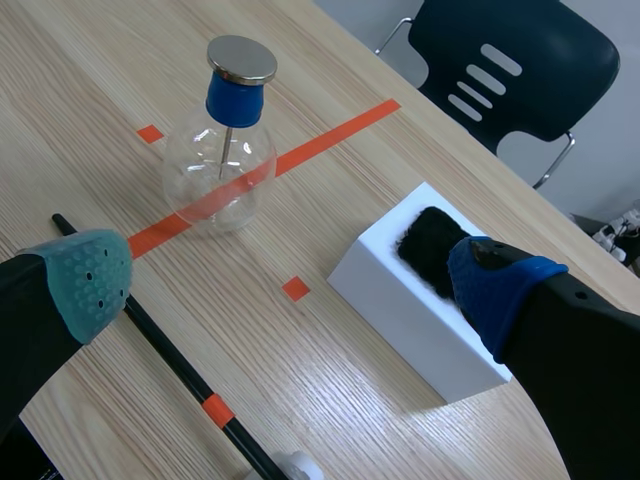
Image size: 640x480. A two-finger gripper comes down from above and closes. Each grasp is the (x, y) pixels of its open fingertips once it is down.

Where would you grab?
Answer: [[188, 82], [267, 123]]

